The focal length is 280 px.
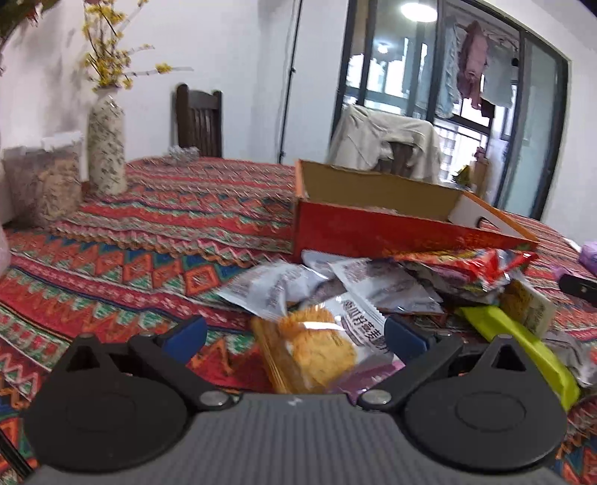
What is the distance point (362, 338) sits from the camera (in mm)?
144

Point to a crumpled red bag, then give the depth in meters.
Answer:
(466, 262), 0.184 meters

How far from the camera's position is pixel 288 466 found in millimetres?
39

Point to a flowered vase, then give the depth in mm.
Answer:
(105,149), 360 mm

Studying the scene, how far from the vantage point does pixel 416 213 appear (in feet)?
1.587

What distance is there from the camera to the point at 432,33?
5.067ft

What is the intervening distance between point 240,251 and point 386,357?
0.200 metres

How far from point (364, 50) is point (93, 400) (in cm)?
228.3

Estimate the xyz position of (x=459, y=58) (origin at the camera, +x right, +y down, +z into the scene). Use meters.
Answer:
(1.654, -1.930, 1.974)

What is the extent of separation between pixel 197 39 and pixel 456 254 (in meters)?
1.075

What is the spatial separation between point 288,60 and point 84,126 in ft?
4.853

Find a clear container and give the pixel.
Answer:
[43,182]

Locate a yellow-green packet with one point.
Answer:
(536, 351)

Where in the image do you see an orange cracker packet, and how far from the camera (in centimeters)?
[309,351], 13.8 centimeters

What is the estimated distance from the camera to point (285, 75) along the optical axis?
1526 mm

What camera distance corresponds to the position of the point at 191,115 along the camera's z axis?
0.840 m

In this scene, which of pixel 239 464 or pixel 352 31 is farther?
pixel 352 31

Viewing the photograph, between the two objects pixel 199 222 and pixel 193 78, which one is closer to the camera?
pixel 199 222

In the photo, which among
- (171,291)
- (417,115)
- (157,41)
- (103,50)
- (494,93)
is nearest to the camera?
(171,291)

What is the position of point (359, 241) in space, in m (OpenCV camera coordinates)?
(0.060, -0.007, 0.262)

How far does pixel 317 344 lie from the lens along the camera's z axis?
14.1 cm

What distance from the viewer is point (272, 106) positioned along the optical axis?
69.65 inches
